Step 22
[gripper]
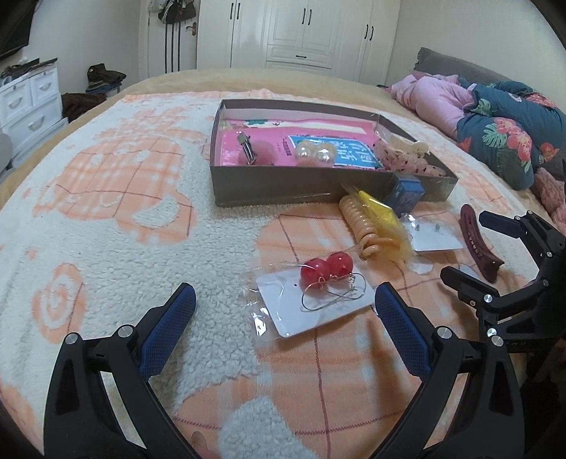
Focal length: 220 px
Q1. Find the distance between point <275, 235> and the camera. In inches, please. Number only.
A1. 6.5

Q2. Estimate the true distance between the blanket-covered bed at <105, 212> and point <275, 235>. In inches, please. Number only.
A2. 6.2

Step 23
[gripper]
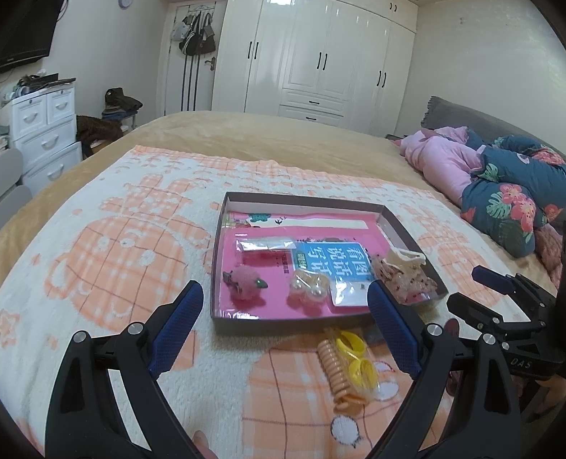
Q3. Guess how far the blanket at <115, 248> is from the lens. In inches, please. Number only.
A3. 9.6

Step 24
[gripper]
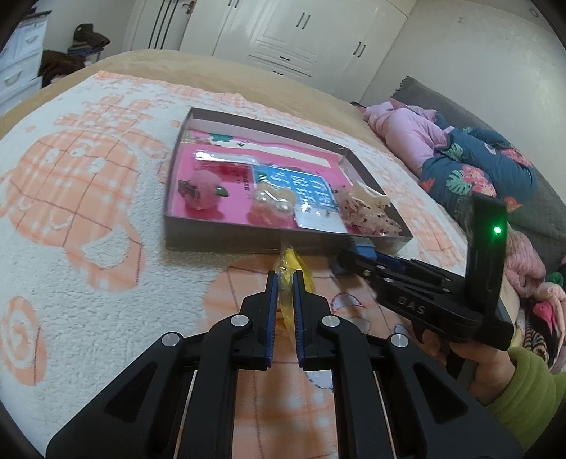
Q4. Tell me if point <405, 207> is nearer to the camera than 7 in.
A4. no

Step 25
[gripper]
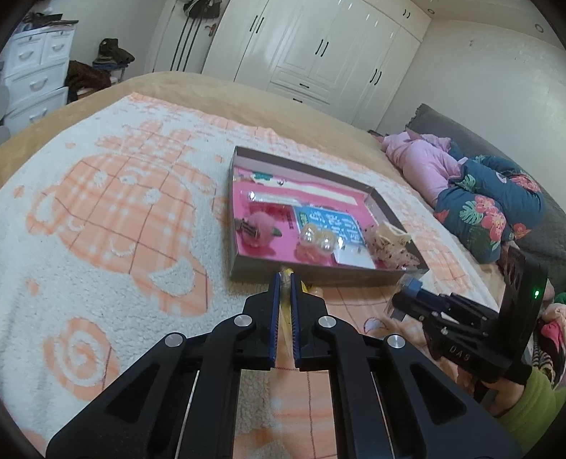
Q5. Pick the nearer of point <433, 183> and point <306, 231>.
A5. point <306, 231>

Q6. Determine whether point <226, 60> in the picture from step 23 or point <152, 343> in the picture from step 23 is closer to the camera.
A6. point <152, 343> in the picture from step 23

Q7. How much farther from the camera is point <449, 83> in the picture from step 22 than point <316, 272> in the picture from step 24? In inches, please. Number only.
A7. 14.9

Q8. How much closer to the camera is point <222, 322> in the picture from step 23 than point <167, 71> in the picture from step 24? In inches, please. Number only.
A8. 13.3

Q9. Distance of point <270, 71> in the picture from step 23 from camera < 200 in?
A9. yes

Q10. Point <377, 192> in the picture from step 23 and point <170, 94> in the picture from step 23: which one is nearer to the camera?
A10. point <377, 192> in the picture from step 23

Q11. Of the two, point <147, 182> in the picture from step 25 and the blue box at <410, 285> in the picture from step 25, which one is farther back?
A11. point <147, 182> in the picture from step 25

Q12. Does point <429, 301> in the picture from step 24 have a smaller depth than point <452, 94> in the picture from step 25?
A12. yes

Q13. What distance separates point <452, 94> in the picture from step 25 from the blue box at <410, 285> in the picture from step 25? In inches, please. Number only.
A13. 100.6

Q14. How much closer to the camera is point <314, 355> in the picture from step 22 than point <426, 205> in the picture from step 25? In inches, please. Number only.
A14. 25.4

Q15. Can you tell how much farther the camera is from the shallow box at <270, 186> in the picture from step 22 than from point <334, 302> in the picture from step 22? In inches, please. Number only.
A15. 2.5

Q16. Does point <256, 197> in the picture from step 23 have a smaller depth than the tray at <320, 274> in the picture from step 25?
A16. no

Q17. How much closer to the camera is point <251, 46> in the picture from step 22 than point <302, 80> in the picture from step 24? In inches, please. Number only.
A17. 15.9

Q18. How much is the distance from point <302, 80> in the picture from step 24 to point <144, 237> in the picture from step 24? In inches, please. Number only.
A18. 108.5

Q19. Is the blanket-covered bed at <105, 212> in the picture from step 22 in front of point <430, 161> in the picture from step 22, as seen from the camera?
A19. yes

